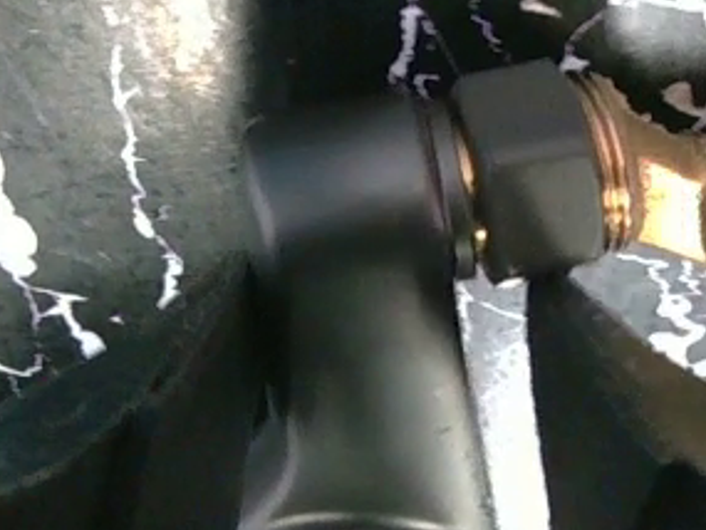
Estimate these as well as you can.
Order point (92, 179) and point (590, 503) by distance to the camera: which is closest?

Point (590, 503) is nearer.

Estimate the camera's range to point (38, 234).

16.4 centimeters, roughly.

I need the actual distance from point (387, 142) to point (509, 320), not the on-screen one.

Estimated: 5.9 centimeters.

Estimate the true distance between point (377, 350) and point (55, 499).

I'd say 7.3 centimeters.

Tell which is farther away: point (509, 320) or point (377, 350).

The more distant is point (509, 320).

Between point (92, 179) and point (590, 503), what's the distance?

~9.9 centimeters

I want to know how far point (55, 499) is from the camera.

5.8 centimeters, roughly.

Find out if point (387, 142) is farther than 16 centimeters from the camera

no

